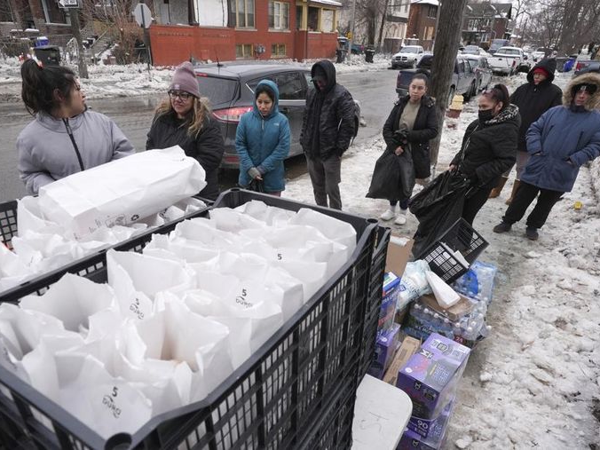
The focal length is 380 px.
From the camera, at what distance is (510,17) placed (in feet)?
247

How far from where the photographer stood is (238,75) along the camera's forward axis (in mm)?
5442

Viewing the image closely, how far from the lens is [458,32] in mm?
5624

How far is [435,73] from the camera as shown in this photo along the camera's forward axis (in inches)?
227

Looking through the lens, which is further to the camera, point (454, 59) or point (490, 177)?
point (454, 59)

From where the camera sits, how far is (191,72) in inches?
114

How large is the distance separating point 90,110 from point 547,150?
4651mm

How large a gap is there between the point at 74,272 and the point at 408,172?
160 inches

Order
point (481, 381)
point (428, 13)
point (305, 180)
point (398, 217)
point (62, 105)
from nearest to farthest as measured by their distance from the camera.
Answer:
point (62, 105), point (481, 381), point (398, 217), point (305, 180), point (428, 13)

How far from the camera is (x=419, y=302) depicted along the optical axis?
3093 mm

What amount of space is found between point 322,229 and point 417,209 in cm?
271

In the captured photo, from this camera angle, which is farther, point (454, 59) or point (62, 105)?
point (454, 59)

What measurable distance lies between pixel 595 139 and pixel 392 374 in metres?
3.67

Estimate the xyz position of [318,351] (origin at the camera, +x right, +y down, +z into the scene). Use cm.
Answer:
(5, 35, 107)

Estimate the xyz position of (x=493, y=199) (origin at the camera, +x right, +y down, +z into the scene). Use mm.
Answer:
(2859, -384, 6036)

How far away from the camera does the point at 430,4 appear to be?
5722 cm

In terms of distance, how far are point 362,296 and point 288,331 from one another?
0.56 m

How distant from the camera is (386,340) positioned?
2.37 meters

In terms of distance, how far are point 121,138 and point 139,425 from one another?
218 centimetres

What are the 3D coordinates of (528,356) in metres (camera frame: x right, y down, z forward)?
(1.69, 0.98, 3.03)

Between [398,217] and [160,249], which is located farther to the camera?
[398,217]

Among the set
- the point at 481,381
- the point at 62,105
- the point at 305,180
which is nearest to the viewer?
the point at 62,105

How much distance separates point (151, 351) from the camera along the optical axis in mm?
890
